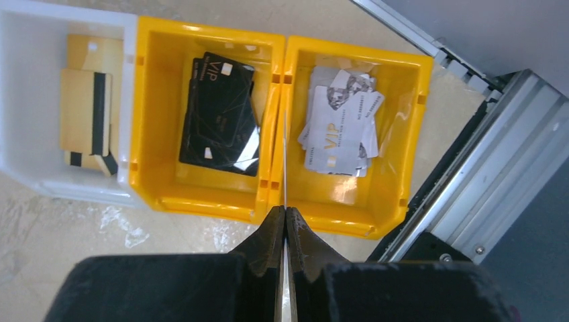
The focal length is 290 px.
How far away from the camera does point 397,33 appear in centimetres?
31.7

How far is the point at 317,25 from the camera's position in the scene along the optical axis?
0.998ft

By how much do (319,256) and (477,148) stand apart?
1.024 ft

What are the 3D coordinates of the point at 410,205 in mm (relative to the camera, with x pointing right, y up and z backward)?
(143, -48, -345)

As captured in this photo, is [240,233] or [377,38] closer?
[377,38]

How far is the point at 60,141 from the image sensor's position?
30.5 cm

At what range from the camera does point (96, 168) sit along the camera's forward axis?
1.032 feet

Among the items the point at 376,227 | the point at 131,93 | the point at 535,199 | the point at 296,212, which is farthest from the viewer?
the point at 535,199

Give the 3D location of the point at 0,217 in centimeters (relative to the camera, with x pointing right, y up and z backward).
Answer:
(-34.4, -6.2, -34.2)

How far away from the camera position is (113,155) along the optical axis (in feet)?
1.020

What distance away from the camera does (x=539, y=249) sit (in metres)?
0.334

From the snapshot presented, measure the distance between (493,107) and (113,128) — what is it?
41.7 cm

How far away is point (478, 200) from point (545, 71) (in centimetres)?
14.4

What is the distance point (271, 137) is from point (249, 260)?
0.572ft

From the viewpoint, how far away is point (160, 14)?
30.5 centimetres

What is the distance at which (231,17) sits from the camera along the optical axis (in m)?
0.304

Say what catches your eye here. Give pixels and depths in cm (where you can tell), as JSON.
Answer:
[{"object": "thin white credit card", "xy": [284, 161]}, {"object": "white bin", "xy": [20, 100], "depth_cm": 25.8}]

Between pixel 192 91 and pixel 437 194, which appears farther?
pixel 437 194
